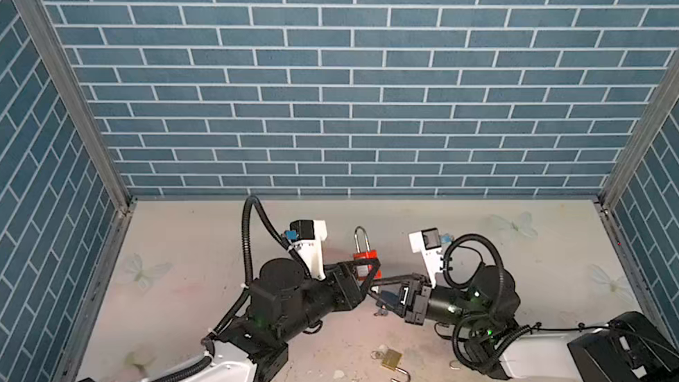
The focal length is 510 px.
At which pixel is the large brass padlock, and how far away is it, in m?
(391, 357), 0.968 m
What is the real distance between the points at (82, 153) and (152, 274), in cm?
30.7
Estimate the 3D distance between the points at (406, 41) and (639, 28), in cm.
43.3
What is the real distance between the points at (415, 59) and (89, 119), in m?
0.688
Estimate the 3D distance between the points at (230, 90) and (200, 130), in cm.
13.6
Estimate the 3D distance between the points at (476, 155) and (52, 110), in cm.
89.1
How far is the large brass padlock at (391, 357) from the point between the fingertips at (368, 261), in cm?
24.3
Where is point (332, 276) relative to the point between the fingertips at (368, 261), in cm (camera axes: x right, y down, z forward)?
-5.5, 1.8, -9.4
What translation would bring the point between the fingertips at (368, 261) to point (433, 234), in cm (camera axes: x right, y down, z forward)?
10.0, -4.3, -2.8
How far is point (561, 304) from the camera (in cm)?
104.6
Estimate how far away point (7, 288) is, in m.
0.852
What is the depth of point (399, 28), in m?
0.943
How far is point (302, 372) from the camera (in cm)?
94.6
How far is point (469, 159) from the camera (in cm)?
119.1
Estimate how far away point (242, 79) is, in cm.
102.5
